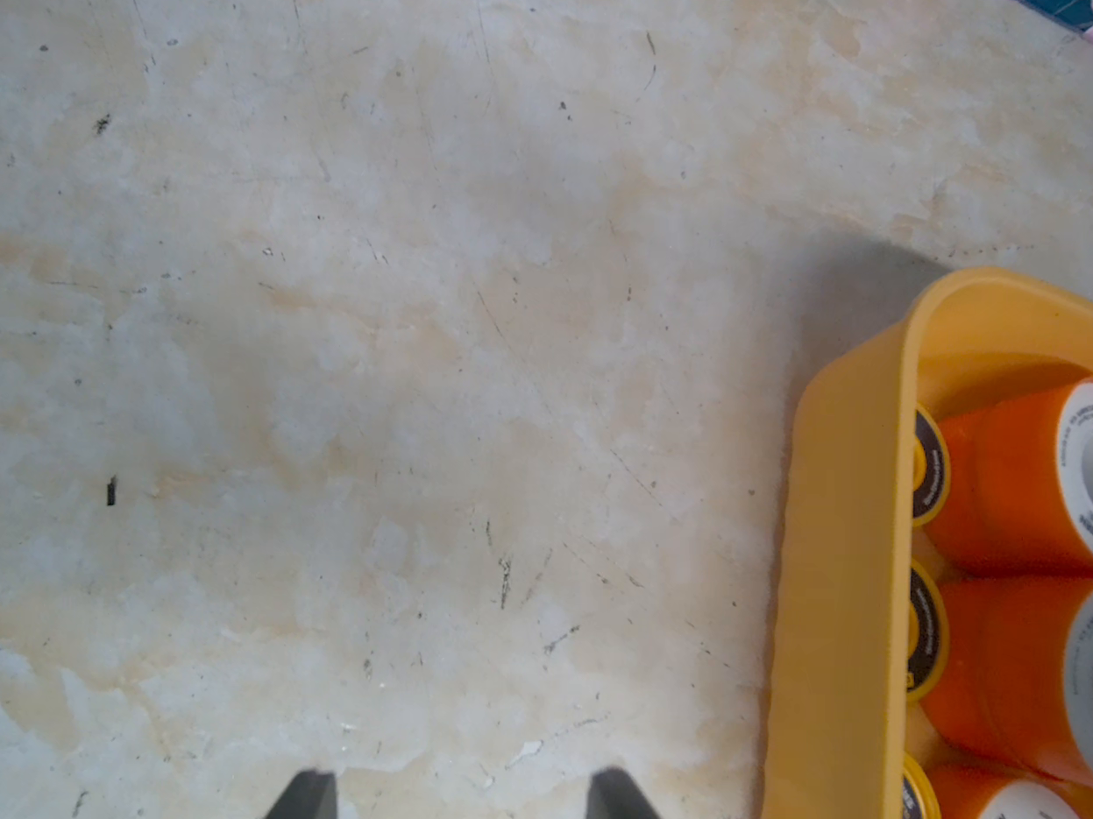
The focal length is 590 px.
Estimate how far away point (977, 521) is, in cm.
23.4
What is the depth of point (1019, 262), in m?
0.308
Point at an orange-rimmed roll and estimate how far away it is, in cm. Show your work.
Position in the image: (1068, 494)
Edge pixels: (1052, 389), (1054, 573)
Size in pixels = √((1054 - 1052)² + (573 - 389)²) = 184 px
Physical size ≈ 6.4 cm
Distance from the camera = focal length × physical size / size in pixels = 590 × 6.4 / 184 = 20.5 cm
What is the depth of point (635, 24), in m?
0.281
